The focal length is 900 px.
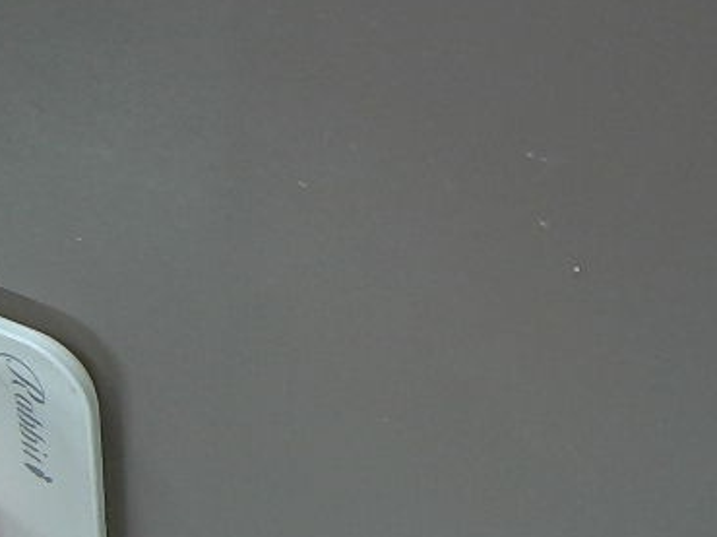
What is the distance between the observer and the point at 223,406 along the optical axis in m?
0.41

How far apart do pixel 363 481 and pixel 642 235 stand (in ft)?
0.60

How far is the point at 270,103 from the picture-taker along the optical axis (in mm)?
308

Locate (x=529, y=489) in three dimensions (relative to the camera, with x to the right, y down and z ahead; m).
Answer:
(0.071, 0.092, 0.368)

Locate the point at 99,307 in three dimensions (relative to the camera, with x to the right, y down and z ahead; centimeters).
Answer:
(-11.1, 1.7, 40.1)

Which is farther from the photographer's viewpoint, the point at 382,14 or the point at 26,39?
the point at 26,39

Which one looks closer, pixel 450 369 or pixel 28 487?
pixel 450 369

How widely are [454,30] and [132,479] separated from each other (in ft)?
1.00

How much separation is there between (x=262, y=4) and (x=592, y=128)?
0.361 feet

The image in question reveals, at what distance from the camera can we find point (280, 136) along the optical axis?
31.4 cm

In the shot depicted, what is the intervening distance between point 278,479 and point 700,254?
23.1 cm

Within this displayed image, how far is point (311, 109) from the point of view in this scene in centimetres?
30.3

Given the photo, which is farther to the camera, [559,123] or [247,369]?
[247,369]

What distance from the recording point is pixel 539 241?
29.9 centimetres

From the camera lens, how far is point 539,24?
0.26 meters

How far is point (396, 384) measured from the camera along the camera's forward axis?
36.2 centimetres

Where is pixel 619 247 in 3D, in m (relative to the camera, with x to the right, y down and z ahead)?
(0.085, -0.007, 0.289)

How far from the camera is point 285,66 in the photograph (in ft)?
0.98

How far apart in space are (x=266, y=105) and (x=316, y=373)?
0.12 m

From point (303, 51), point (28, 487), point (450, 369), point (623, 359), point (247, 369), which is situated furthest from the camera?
point (28, 487)

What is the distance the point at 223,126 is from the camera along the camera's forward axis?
32.1 cm

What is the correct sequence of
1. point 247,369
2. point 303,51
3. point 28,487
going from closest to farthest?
point 303,51
point 247,369
point 28,487

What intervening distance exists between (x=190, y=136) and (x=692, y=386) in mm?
199
